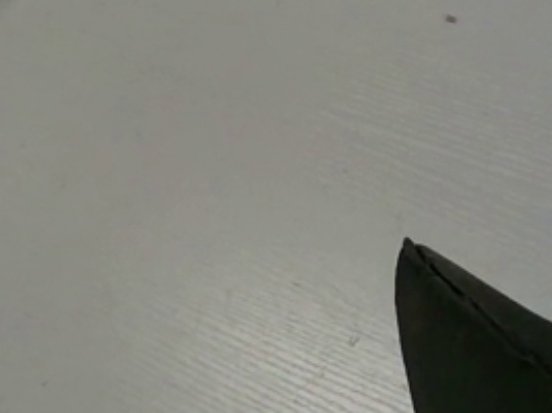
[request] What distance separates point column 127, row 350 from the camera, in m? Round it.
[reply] 0.40 metres from the camera.
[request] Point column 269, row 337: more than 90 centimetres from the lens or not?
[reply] no
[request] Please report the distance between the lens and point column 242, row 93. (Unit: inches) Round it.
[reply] I'd estimate 18 inches.
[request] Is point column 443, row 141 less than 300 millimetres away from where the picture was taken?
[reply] no
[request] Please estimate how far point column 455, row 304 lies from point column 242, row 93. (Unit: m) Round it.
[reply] About 0.35 metres apart.
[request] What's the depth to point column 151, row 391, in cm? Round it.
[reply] Around 39 centimetres.
